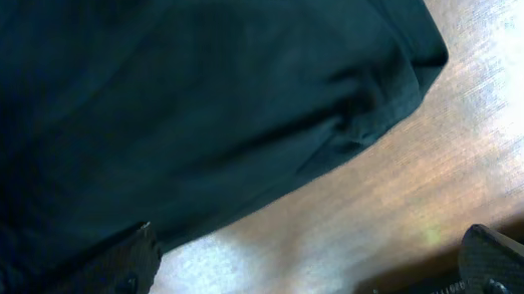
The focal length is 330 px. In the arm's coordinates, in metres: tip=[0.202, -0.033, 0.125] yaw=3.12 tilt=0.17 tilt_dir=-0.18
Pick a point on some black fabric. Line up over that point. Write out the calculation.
Black fabric: at (210, 64)
Going straight down, the gripper lands at: (343, 97)
Error right in the picture ≈ -0.091 m
Error up in the picture ≈ 0.017 m
Picture right, in the arm's axes = (cos(yaw), sin(yaw)) = (cos(3.12), sin(3.12)) = (-1.000, 0.022)
Picture up, in the arm's axes = (-sin(yaw), cos(yaw)) = (-0.022, -1.000)
Move = error right × picture right + error up × picture up = -0.091 × (-1.000, 0.022) + 0.017 × (-0.022, -1.000) = (0.091, -0.019) m
New position = tip + move = (0.202, -0.033) + (0.091, -0.019) = (0.293, -0.052) m
Distance to move = √(0.091² + (-0.019)²) = 0.093 m
Lined up before the move (within 0.02 m)? 0.093 ≥ 0.02, so no
